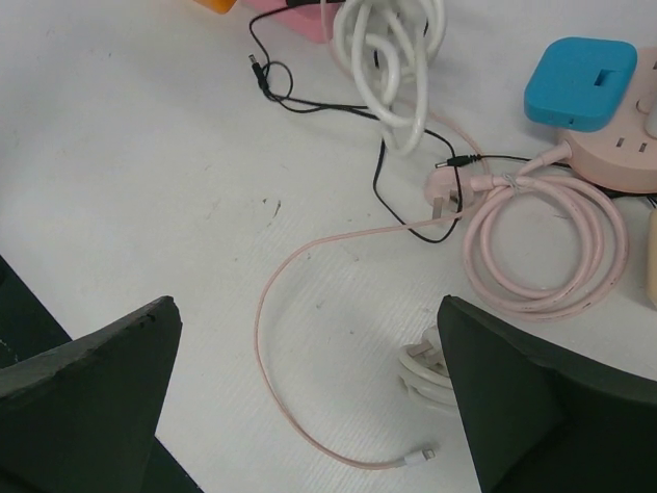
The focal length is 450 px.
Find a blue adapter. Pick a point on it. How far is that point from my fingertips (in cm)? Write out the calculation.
Where the fingertips would meet: at (309, 307), depth ~ 14.9 cm
Blue adapter: at (574, 93), depth ~ 29.0 cm
Forward = object depth - fingertip depth = 29.0 - 14.9 = 14.1 cm
Right of the fingertips ~ 17.1 cm
Down from the fingertips ~ -12.3 cm
Total distance = sqrt(forward**2 + right**2 + down**2) = sqrt(14.1**2 + 17.1**2 + (-12.3)**2) = 25.3 cm
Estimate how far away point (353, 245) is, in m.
0.378
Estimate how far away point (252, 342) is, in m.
0.392
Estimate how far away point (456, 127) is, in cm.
36.6
